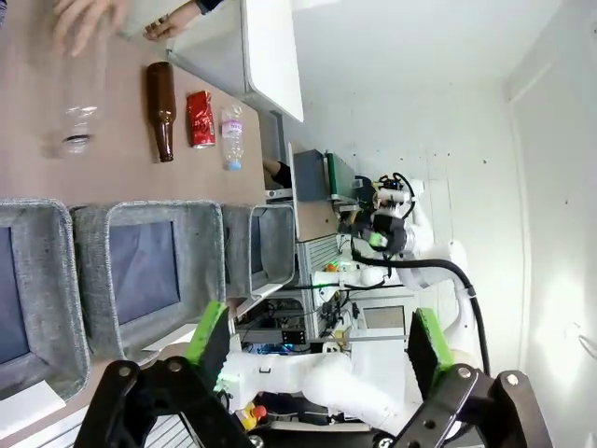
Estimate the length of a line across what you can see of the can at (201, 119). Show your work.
True span ≈ 5.2 cm
Endpoints: (189, 121), (213, 118)
Span in pixels = √((213 - 189)² + (121 - 118)²) = 24 px
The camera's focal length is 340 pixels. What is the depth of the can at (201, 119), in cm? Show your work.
Depth = focal length × true span / span in pixels = 340 × 5.2 / 24 = 73.7 cm
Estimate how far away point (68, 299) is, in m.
0.312
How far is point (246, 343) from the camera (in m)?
2.199
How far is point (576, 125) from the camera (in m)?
1.962
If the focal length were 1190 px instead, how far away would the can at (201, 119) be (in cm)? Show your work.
Depth = focal length × true span / span in pixels = 1190 × 5.2 / 24 = 257.8 cm
